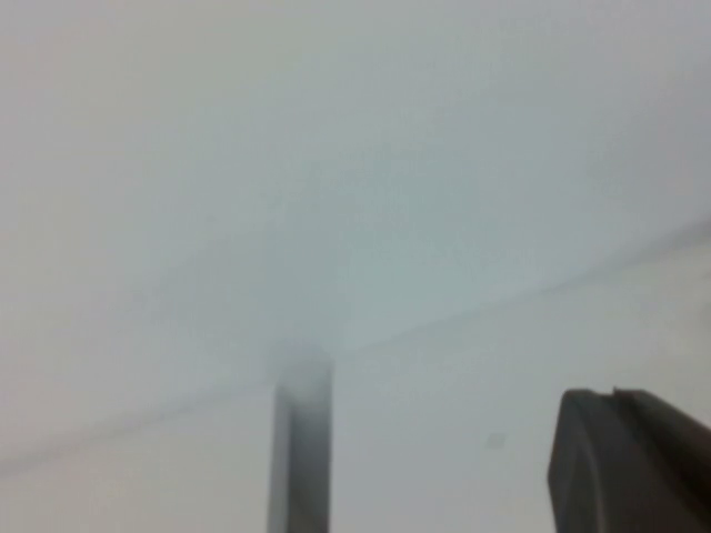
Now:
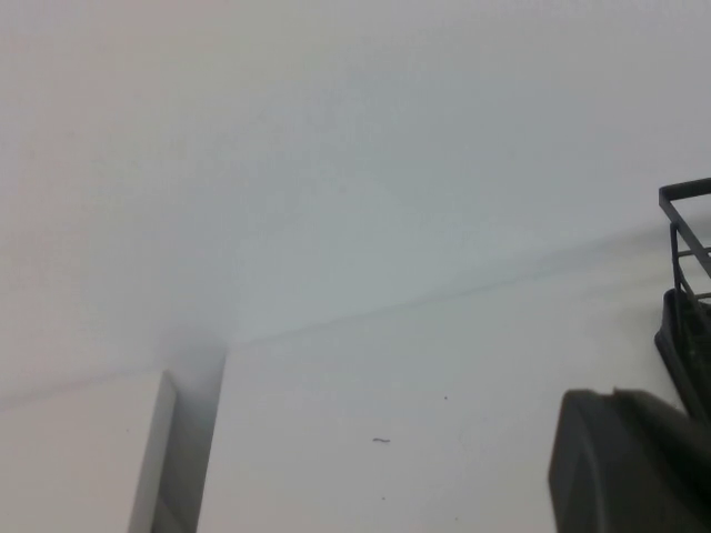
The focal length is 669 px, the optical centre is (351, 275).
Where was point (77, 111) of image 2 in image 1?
[196, 121]
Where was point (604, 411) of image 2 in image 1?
on the gripper
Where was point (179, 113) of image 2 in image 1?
[288, 111]
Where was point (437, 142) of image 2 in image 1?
[546, 103]
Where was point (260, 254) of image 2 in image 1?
[376, 235]
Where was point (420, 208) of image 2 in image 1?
[534, 171]
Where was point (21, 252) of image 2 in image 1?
[161, 256]
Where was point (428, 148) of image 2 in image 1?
[537, 110]
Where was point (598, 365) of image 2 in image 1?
out of view
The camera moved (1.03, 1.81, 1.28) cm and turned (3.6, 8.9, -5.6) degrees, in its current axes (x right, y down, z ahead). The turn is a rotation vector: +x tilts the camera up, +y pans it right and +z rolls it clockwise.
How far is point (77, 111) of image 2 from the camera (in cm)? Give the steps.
Match in image 1: (196, 121)
Lens distortion: small
Corrected for the turn = (196, 121) rotated by (-3.6, -8.9, 5.6) degrees = (99, 138)
Parallax in y = 138 - 111 = 27 px
Pixels from centre = 138 - 275 = -137 px
Depth = (focal length × move down - pixels from centre × move ahead) / parallax = (669 × 1.81 - (-137) × 1.28) / 27 = (1210.89 - (-175.36)) / 27 = 1386.25 / 27 = 51.3 cm
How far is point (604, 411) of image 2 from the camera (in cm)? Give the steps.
Match in image 1: it moves with the camera, so can't triangulate
Estimated depth ≈ 10.0 cm
